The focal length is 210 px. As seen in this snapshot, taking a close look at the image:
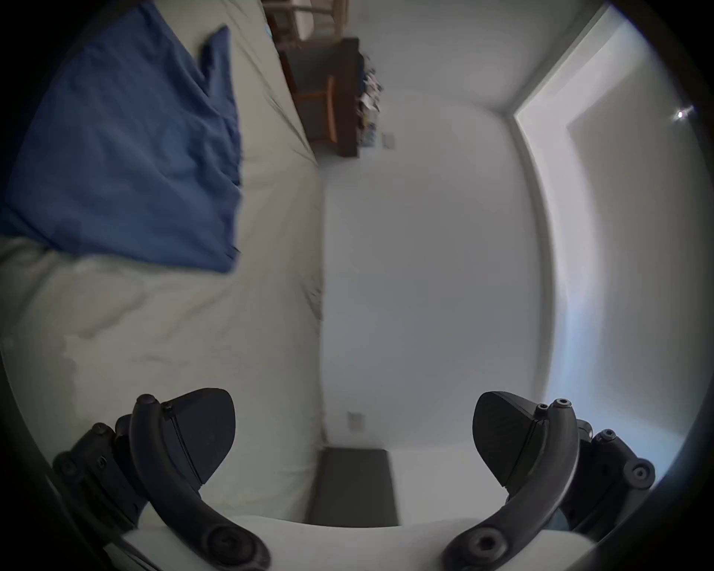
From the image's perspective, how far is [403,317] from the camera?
141.4 cm

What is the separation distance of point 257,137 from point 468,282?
1.498 m

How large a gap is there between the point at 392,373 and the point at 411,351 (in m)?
0.207

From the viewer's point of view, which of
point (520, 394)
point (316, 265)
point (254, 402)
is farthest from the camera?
point (520, 394)

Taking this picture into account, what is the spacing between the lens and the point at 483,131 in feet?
4.733

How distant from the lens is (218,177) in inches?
12.00

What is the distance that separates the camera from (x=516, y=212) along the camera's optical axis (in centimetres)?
142.1

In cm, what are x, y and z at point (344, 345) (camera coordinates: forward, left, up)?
(141.7, 9.2, -40.8)

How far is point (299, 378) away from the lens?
92.7 centimetres

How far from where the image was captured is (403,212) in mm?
1437

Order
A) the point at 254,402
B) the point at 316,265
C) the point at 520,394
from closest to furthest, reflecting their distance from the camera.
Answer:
the point at 254,402, the point at 316,265, the point at 520,394

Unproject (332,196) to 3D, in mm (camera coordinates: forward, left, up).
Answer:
(1450, 182, 656)

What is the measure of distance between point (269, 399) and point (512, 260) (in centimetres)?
184.0

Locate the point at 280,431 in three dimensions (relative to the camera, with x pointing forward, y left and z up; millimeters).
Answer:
(652, 294, -555)

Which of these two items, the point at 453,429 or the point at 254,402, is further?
the point at 453,429

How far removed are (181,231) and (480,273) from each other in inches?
65.70

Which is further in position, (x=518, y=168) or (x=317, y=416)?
(x=518, y=168)

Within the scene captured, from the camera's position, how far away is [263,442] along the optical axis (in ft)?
1.660

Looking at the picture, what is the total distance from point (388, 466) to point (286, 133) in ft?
6.336

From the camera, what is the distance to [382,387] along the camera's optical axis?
139.8cm

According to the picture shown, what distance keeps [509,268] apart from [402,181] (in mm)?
1091

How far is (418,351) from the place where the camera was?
55.22 inches

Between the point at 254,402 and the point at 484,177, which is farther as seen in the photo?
the point at 484,177
